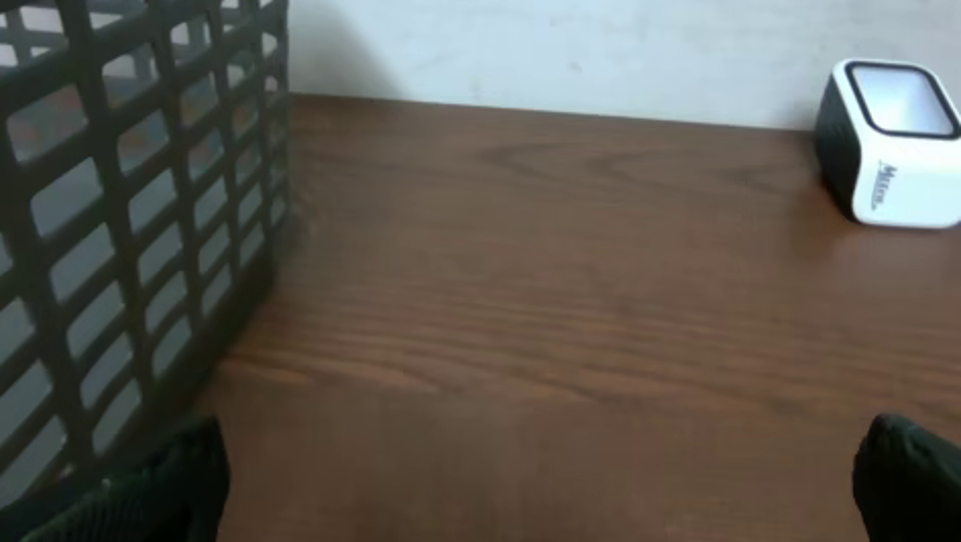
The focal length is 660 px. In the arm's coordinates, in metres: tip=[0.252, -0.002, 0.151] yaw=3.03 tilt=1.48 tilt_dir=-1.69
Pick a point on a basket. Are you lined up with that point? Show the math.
Basket: pixel (29, 296)
Where the gripper would land, going straight down: below the picture
Error right in the picture ≈ -0.133 m
Error up in the picture ≈ 0.075 m
Picture right, in the arm's axes = (cos(yaw), sin(yaw)) = (cos(3.03), sin(3.03)) = (-0.994, 0.111)
Picture up, in the arm's axes = (-sin(yaw), cos(yaw)) = (-0.111, -0.994)
Move = error right * picture right + error up * picture up = -0.133 * (-0.994, 0.111) + 0.075 * (-0.111, -0.994) = (0.124, -0.089) m
Goal = tip + move = (0.252, -0.002) + (0.124, -0.089) = (0.376, -0.091) m
Distance to move = sqrt(0.124^2 + (-0.089)^2) = 0.153 m
Lined up (within 0.02 m)? 0.153 >= 0.02, so no
